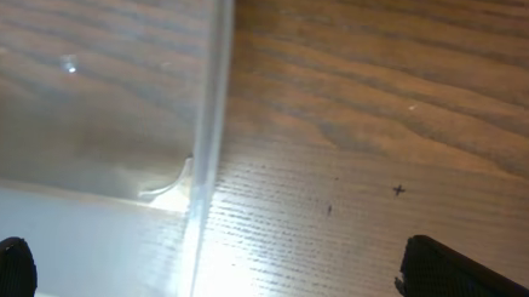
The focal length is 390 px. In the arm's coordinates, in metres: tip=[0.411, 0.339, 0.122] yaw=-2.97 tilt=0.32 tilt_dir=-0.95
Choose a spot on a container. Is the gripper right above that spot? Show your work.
Container: pixel (29, 24)
Going straight down, the gripper lands at: (245, 156)
Gap right in the picture ≈ -0.127 m
Gap up in the picture ≈ 0.075 m
Picture right, in the arm's axes = (cos(yaw), sin(yaw)) = (cos(-2.97), sin(-2.97)) = (-0.985, -0.171)
Picture up, in the arm's axes = (-sin(yaw), cos(yaw)) = (0.171, -0.985)
Move = gap right × picture right + gap up × picture up = -0.127 × (-0.985, -0.171) + 0.075 × (0.171, -0.985) = (0.138, -0.052) m
New position = tip + move = (0.411, 0.339) + (0.138, -0.052) = (0.549, 0.287) m
Length of the move = √(0.138² + (-0.052)²) = 0.147 m
Lined up (within 0.02 m)? 0.147 ≥ 0.02, so no
